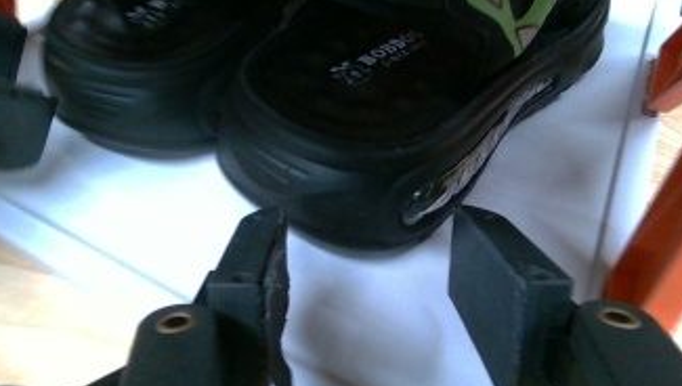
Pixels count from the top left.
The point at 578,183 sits 143 millimeters from the camera.
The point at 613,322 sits 65 millimeters from the camera.
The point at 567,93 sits 170 millimeters from the camera.
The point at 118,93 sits 135 millimeters from the camera.
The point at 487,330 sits 80 millimeters from the camera.
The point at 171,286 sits 124 millimeters from the camera.
